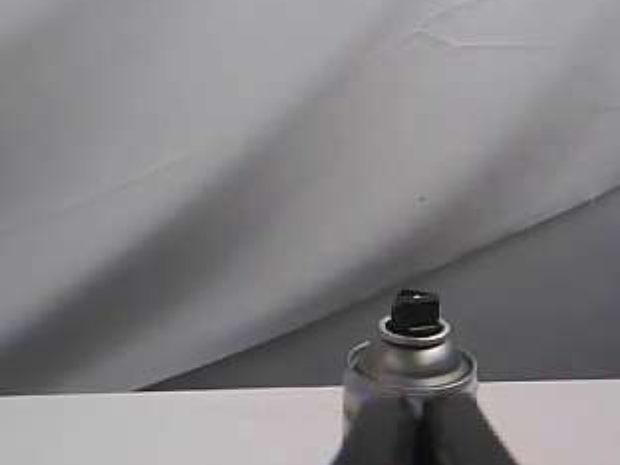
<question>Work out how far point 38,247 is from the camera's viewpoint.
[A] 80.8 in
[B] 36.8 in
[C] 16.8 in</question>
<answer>B</answer>
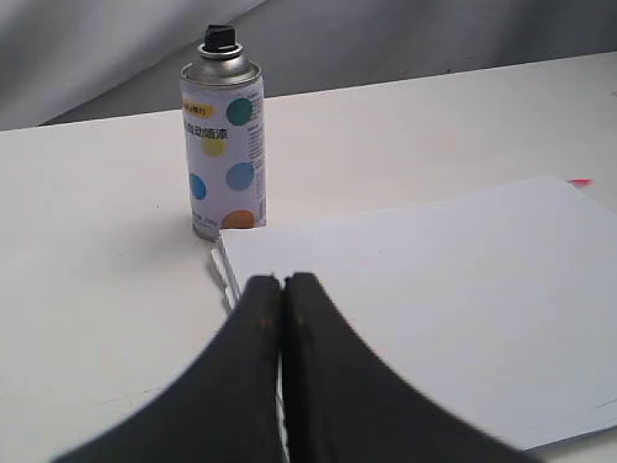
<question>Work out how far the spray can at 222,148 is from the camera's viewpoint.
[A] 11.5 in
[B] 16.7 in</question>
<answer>B</answer>
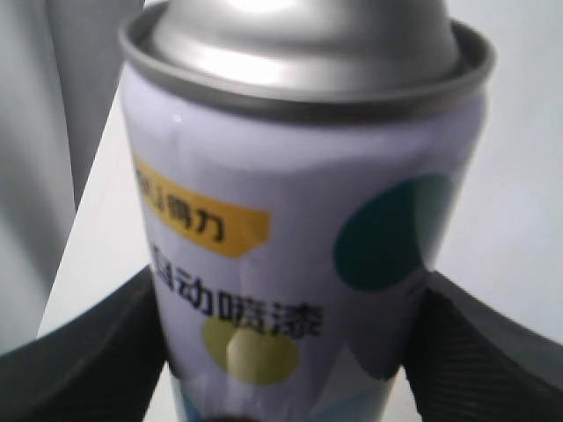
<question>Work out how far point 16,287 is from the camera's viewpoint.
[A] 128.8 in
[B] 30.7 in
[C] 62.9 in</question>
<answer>B</answer>
